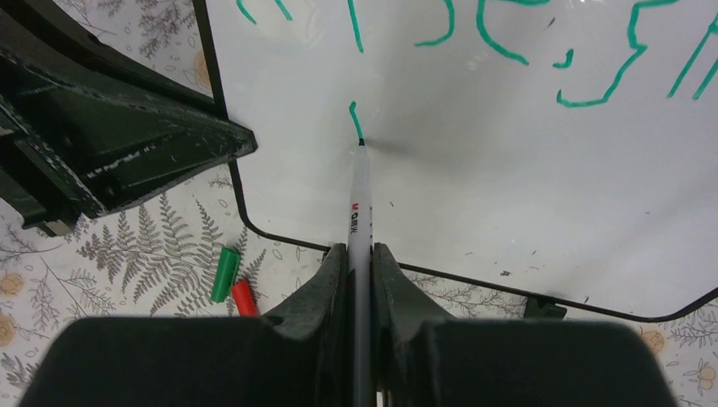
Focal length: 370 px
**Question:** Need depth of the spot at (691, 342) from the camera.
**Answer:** 0.263 metres

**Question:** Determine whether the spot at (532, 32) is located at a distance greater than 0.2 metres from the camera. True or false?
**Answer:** false

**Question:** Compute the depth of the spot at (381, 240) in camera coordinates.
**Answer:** 0.236 metres

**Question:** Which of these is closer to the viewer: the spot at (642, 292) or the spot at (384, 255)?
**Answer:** the spot at (384, 255)

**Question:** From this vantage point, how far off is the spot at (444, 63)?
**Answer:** 0.148 metres

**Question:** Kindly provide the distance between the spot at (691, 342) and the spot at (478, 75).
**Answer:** 0.269 metres

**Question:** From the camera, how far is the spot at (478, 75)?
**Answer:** 0.149 metres

